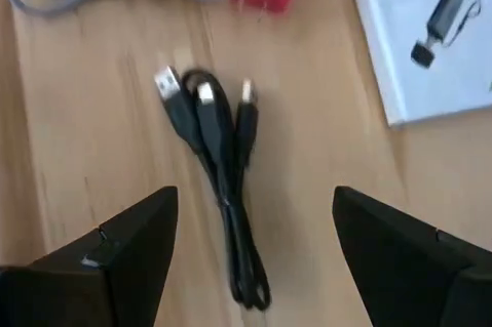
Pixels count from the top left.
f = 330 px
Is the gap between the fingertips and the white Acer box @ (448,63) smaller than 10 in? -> yep
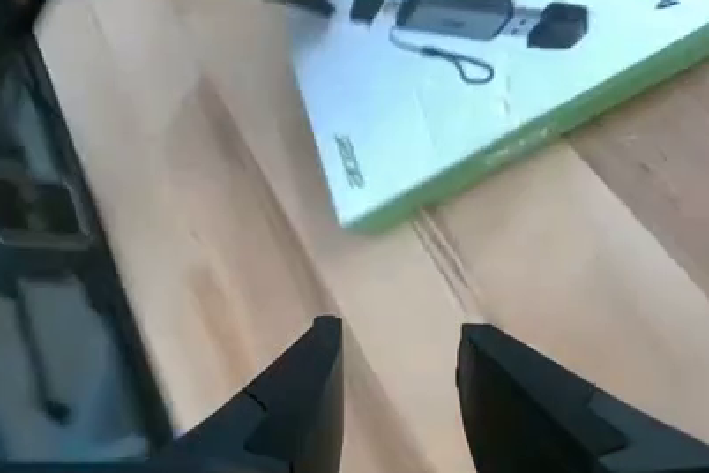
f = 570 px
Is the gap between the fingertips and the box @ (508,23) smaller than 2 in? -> nope
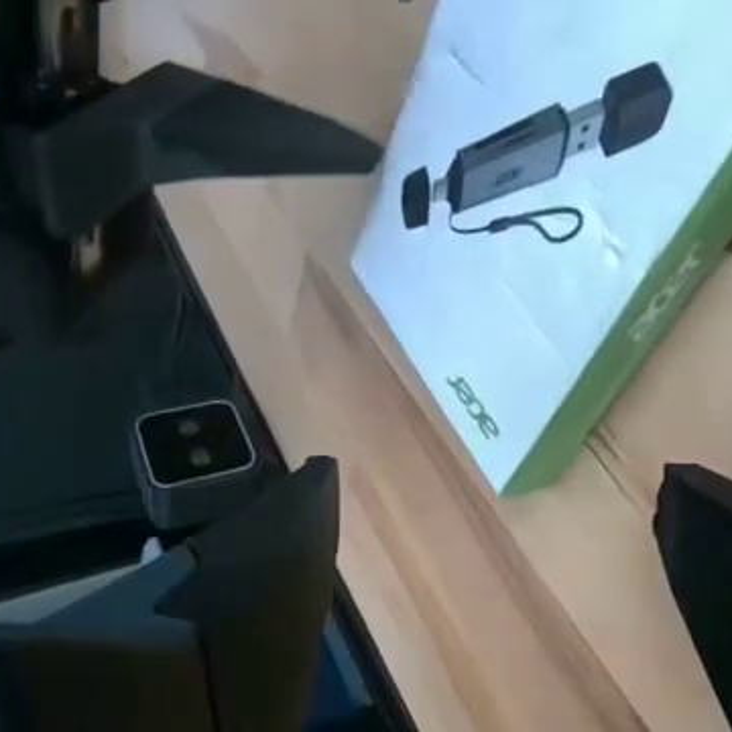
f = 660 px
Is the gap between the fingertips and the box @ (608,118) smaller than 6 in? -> yep
